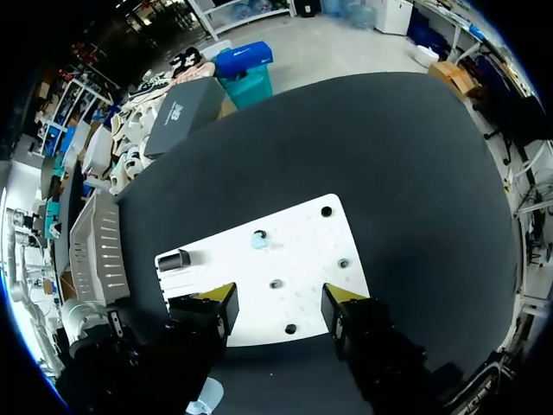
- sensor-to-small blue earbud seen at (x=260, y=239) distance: 18.3 cm
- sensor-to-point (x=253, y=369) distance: 20.0 cm
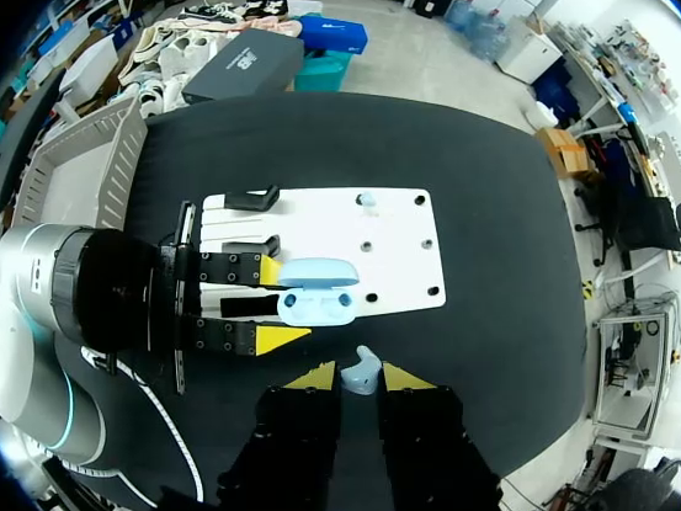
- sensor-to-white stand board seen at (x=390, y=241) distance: 31.4 cm
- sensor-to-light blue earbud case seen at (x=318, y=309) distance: 15.3 cm
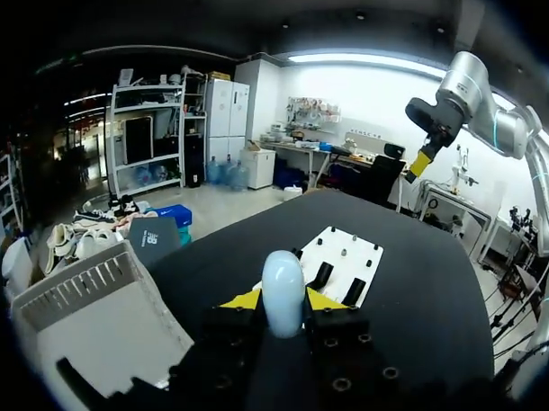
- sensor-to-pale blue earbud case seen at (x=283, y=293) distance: 8.6 cm
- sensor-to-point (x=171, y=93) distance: 236.8 cm
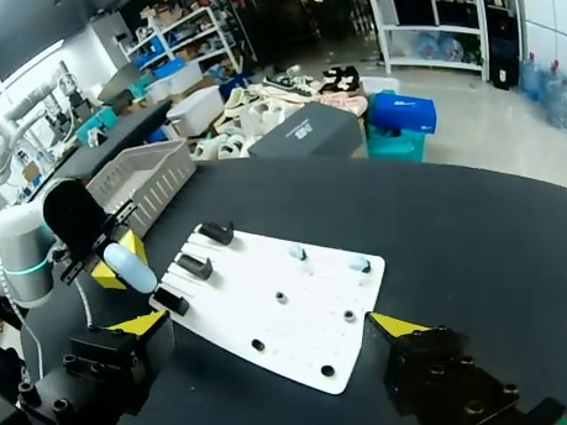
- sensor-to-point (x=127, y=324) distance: 7.5 cm
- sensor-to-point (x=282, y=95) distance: 110.4 cm
